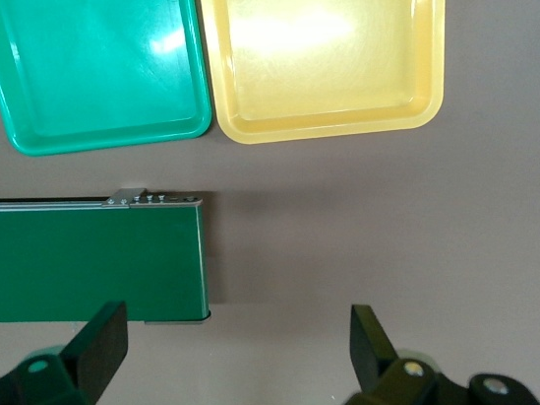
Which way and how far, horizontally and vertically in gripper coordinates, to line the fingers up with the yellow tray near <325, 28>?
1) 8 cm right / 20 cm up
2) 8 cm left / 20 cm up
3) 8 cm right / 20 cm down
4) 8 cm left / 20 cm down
1)

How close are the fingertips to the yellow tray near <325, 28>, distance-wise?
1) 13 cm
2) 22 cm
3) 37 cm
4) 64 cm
3)

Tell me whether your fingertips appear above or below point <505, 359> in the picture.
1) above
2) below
1)

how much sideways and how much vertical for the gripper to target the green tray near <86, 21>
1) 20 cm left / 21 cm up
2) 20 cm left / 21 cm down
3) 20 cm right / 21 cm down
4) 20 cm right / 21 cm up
1)

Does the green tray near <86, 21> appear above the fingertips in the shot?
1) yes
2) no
1)

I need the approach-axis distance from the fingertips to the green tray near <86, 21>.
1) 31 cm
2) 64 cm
1)

